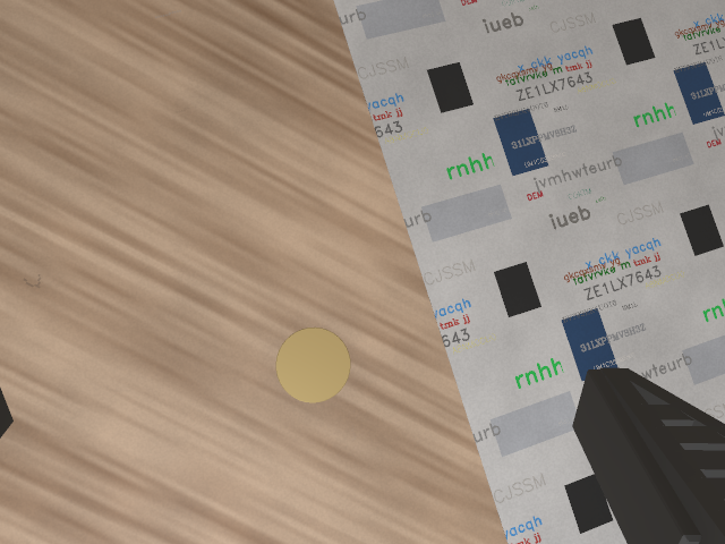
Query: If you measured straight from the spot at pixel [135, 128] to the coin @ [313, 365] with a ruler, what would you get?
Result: 9.8 centimetres.
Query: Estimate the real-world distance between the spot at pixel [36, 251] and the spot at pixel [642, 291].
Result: 20.6 centimetres.
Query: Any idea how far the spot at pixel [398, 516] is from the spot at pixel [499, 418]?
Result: 4.6 centimetres.
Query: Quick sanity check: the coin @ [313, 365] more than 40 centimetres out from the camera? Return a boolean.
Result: False
